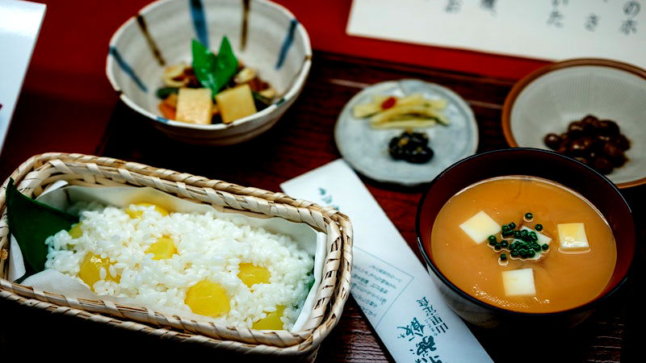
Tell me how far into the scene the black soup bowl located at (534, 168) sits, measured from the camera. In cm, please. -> 45.4
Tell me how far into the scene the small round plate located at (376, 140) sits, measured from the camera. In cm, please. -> 53.3
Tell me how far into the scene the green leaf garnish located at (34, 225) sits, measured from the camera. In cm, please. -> 44.2
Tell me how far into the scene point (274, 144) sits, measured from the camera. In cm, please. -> 53.8
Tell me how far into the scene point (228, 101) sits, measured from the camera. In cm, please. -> 52.7
